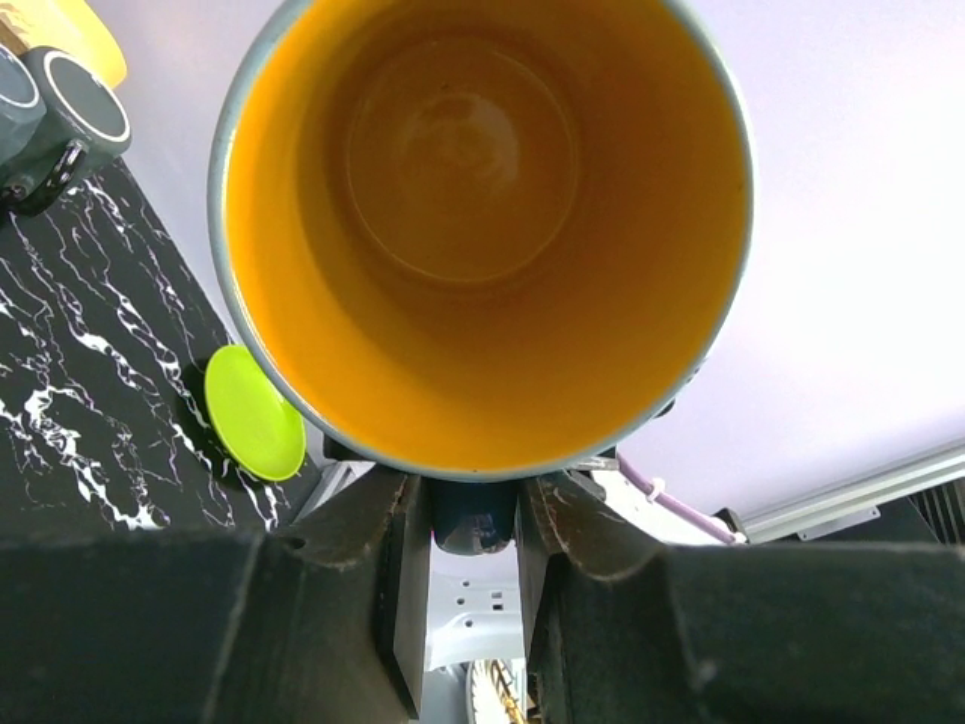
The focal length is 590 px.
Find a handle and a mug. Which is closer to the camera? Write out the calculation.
Handle: at (27, 204), depth ≈ 44.5 cm
Mug: at (480, 207), depth ≈ 15.1 cm
Depths: 15.1 < 44.5
Closer: mug
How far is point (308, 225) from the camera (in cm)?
12.1
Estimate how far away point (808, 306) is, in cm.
67.5
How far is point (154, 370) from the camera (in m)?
0.52
